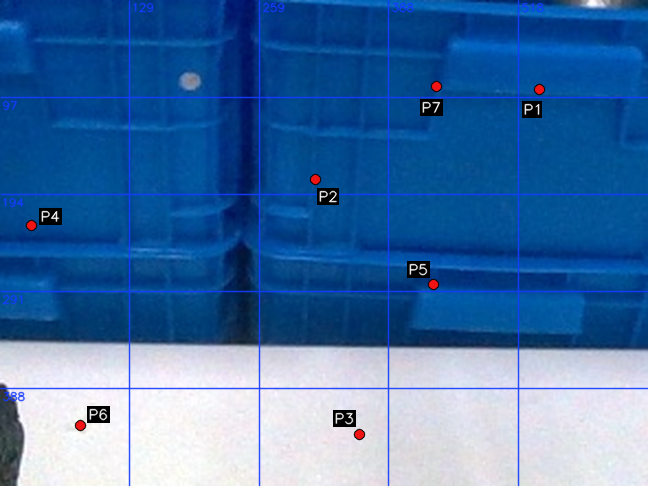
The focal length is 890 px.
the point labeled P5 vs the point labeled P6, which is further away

The point labeled P5.

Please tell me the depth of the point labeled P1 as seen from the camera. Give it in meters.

0.469 m.

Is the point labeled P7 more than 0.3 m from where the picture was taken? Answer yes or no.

Yes.

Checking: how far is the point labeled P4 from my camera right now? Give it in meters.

0.516 m.

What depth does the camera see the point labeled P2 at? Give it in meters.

0.512 m.

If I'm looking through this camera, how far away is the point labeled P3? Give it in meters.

0.480 m.

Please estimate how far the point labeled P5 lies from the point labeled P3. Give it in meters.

0.112 m.

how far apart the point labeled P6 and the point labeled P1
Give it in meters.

0.302 m.

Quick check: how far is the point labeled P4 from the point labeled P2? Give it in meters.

0.167 m.

